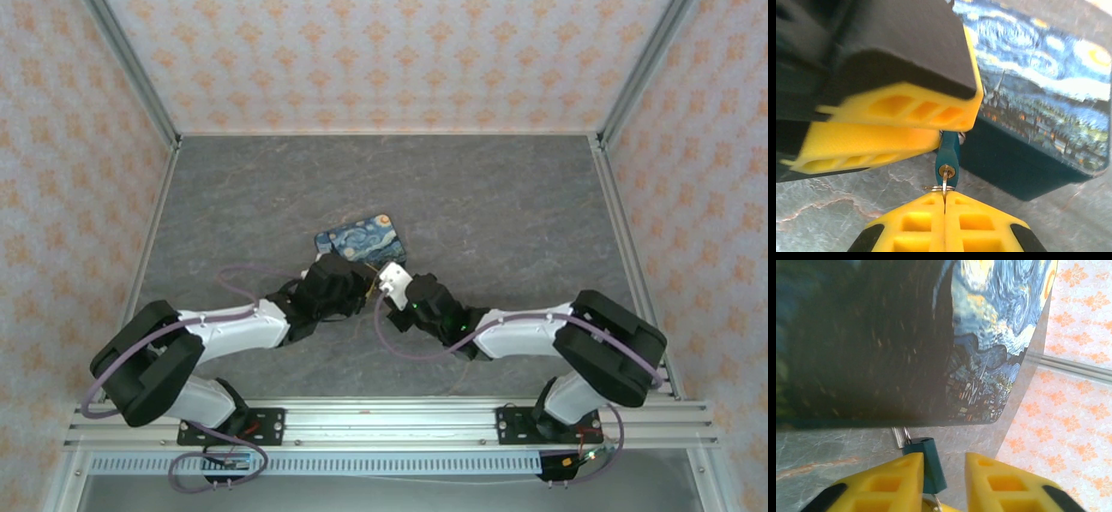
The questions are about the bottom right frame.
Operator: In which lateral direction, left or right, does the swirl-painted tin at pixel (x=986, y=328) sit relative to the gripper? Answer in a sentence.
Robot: Aligning the TCP with the swirl-painted tin at pixel (x=986, y=328) requires a shift to the right.
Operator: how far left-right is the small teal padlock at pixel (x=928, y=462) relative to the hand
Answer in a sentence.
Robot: I need to move sideways to line up with the small teal padlock at pixel (x=928, y=462), and the move is 0.3 inches left.
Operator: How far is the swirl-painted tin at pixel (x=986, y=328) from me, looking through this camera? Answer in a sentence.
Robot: As far as I can tell, the swirl-painted tin at pixel (x=986, y=328) is 3.5 inches from the camera.
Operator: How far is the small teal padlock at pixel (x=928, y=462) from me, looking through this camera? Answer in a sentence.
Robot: Relative to the camera, the small teal padlock at pixel (x=928, y=462) sits at a depth of 3.9 inches.
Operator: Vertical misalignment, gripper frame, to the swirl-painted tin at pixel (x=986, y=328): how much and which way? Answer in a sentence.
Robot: For the arm to point straight at the swirl-painted tin at pixel (x=986, y=328), its up/down shift in the gripper's own frame is 2.2 inches up.
